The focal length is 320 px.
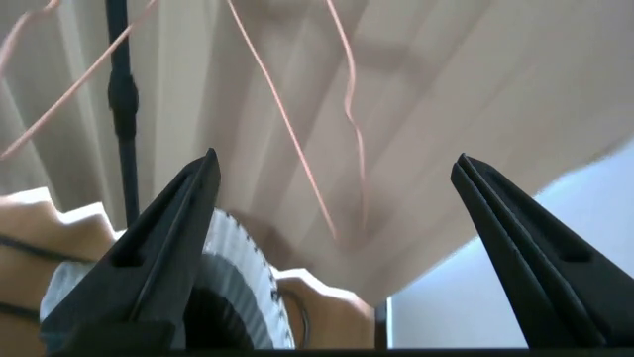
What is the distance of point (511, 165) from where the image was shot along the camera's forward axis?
29.37 inches

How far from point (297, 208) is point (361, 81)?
429 millimetres

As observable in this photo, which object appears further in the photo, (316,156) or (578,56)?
(316,156)

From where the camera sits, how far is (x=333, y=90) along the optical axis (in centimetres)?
62.8

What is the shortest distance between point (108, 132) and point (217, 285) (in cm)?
47.3

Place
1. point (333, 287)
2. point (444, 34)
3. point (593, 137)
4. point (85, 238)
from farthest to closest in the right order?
point (333, 287), point (85, 238), point (593, 137), point (444, 34)

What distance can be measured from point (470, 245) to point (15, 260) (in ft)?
4.02

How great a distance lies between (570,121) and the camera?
0.65 metres

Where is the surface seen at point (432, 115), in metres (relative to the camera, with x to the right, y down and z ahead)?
(0.242, -0.131, 0.667)

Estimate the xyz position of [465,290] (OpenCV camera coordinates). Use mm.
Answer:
(376, 279, 807)

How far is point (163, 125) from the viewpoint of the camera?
0.71 metres

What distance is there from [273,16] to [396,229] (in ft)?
2.34

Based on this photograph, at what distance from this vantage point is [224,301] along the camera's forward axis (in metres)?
0.88

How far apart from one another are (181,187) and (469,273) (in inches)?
32.44

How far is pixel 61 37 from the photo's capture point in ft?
1.91

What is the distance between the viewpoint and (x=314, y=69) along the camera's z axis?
59.6 cm

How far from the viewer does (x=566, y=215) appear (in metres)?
0.66

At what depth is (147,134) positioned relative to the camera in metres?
0.74

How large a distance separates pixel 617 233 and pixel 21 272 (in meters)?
1.38

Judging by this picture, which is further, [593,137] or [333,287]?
[333,287]

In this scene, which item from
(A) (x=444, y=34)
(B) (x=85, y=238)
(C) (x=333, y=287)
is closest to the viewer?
(A) (x=444, y=34)

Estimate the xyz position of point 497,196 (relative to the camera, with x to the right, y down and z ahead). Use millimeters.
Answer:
(87, 9, 154)
